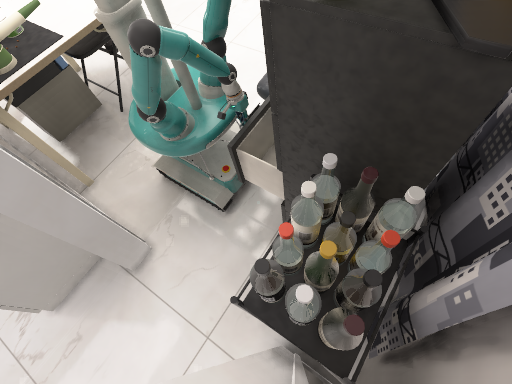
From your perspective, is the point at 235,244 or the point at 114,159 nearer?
the point at 235,244

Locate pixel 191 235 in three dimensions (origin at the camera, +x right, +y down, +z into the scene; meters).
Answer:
(-0.361, 0.244, 1.566)

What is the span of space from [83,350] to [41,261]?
0.48m

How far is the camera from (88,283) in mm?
1508

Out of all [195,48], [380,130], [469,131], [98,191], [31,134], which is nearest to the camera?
[469,131]

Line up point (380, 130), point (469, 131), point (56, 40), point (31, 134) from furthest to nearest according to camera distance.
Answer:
point (31, 134) > point (56, 40) > point (380, 130) > point (469, 131)

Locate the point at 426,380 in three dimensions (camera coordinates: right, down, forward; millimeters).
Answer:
(349, 386, 573)

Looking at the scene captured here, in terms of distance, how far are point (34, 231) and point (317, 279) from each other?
121.1 centimetres

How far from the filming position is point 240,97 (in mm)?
1032

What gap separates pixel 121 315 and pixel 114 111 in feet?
4.85

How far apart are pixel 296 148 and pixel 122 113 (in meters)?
1.78

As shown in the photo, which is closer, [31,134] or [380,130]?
[380,130]

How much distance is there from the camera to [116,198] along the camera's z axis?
1746 millimetres

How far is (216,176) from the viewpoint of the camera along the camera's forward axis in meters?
1.47

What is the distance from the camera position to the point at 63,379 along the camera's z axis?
51.34 inches

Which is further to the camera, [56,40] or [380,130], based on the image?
[56,40]

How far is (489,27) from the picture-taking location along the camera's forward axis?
1.115 ft

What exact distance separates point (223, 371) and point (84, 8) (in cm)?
179.4

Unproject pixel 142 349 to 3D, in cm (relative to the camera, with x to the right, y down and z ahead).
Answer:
(-53.7, 74.5, 132.3)

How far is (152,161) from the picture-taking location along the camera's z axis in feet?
6.07

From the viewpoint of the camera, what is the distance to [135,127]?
4.188 ft

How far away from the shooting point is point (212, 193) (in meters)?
1.50

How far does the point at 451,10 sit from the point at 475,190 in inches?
15.30
